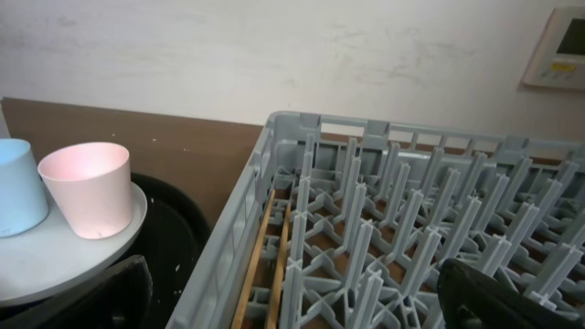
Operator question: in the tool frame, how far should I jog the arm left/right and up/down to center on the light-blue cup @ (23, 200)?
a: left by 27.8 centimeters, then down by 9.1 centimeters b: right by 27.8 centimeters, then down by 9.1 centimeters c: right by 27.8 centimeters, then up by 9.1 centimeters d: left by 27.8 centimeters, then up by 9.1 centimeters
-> a
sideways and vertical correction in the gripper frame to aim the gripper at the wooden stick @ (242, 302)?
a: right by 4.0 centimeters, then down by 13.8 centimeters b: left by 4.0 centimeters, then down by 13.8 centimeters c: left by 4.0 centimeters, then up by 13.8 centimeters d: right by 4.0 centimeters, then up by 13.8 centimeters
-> b
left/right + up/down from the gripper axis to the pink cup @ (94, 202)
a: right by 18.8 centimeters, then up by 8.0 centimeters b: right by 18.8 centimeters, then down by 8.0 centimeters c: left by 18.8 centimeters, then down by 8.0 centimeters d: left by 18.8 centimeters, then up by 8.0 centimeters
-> c
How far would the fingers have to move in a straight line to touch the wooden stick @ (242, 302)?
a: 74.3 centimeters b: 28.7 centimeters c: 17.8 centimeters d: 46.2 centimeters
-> c
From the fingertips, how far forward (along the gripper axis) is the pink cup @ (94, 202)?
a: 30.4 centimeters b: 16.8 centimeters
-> b
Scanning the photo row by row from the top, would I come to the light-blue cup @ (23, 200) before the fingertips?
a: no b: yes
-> b
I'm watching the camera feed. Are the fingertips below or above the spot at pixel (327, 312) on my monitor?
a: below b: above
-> b
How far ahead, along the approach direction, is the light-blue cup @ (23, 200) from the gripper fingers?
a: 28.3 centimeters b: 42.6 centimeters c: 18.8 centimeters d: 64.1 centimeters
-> c
